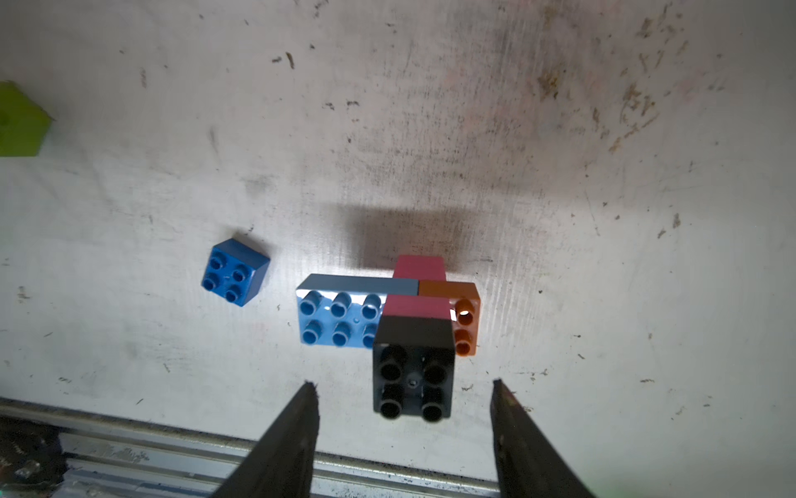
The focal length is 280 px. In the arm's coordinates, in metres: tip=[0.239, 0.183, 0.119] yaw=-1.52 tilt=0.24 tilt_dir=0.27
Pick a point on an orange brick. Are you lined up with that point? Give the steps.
Orange brick: pixel (460, 293)
Spot straight below the gripper: (408, 380)
Offset right in the image ≈ 0.025 m
Offset up in the image ≈ 0.016 m
Image right, in the arm's axes = (cos(yaw), sin(yaw)) = (cos(-1.52), sin(-1.52)) = (0.051, -0.999)
Image up, in the arm's axes = (-sin(yaw), cos(yaw)) = (0.999, 0.051)
Move = offset right * image right + offset up * image up = 0.025 * (0.051, -0.999) + 0.016 * (0.999, 0.051) = (0.017, -0.024) m
Goal = tip + move = (0.239, 0.183) + (0.017, -0.024) = (0.256, 0.159) m
Distance to move = sqrt(0.017^2 + (-0.024)^2) = 0.029 m
Lined up (within 0.02 m)? 0.029 >= 0.02, so no
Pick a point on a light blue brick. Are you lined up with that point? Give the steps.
Light blue brick: pixel (341, 303)
Spot straight below the gripper: (408, 380)
Offset right in the image ≈ -0.034 m
Offset up in the image ≈ 0.012 m
Image right, in the arm's axes = (cos(yaw), sin(yaw)) = (cos(-1.52), sin(-1.52)) = (0.051, -0.999)
Image up, in the arm's axes = (-sin(yaw), cos(yaw)) = (0.999, 0.051)
Move = offset right * image right + offset up * image up = -0.034 * (0.051, -0.999) + 0.012 * (0.999, 0.051) = (0.010, 0.035) m
Goal = tip + move = (0.239, 0.183) + (0.010, 0.035) = (0.249, 0.218) m
Distance to move = sqrt(0.010^2 + 0.035^2) = 0.036 m
Lined up (within 0.02 m)? 0.036 >= 0.02, so no
